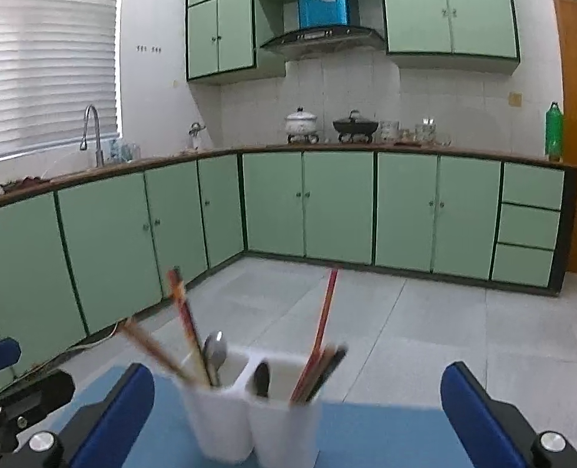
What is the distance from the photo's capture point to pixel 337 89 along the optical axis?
8.256 ft

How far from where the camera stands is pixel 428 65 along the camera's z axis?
2066mm

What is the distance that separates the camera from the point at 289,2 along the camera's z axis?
2.43 m

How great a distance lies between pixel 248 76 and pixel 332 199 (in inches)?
49.28

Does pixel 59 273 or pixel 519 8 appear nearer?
pixel 59 273

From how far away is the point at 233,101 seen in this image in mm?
2939

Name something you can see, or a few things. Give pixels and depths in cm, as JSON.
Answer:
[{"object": "white pot", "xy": [301, 123], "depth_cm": 237.7}, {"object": "metal spoon", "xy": [216, 352], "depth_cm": 38.1}, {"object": "dark spoon", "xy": [262, 380], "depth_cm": 34.5}]

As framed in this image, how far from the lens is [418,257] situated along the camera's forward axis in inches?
80.74

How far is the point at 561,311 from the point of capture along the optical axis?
1527mm

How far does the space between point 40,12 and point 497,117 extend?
293.2cm

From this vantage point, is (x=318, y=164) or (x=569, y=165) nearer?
(x=569, y=165)

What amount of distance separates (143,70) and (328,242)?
176.1cm

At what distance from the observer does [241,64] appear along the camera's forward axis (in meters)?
2.35

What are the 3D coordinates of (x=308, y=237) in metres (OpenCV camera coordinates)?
(0.132, 0.024, 2.361)

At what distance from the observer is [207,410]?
1.064 ft

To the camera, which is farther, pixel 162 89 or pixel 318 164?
pixel 162 89

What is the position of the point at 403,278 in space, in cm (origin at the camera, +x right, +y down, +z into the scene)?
(69.3, 26.0, 209.0)

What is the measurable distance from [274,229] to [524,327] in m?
1.68
